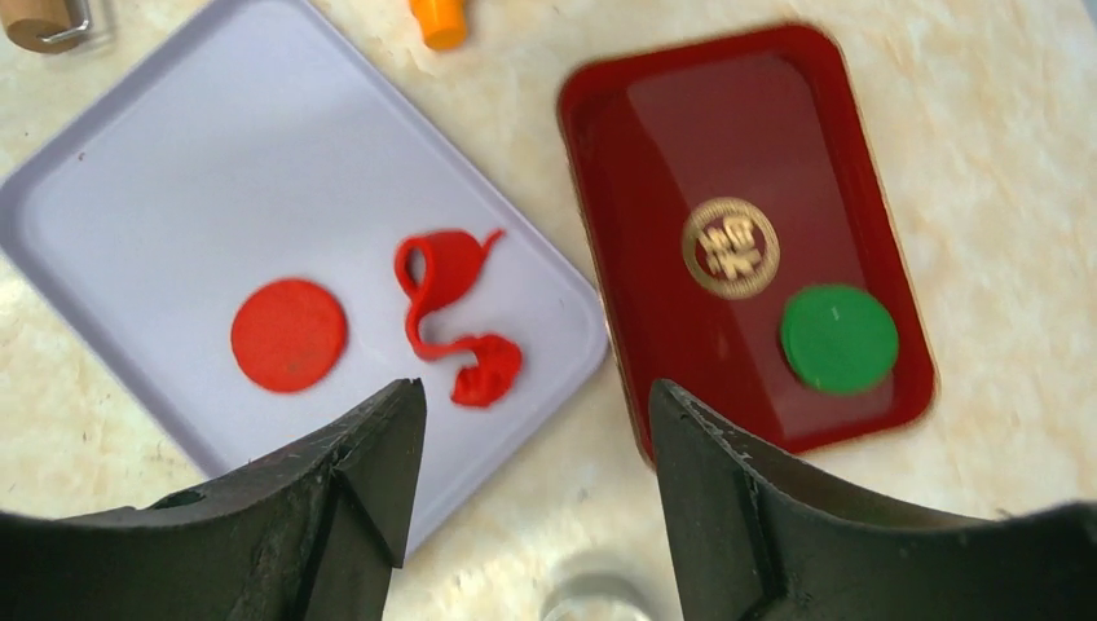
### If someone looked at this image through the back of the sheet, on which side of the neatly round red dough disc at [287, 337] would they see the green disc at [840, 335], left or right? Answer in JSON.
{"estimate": "left"}

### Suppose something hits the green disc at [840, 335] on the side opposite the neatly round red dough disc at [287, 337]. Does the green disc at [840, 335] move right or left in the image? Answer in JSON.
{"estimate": "left"}

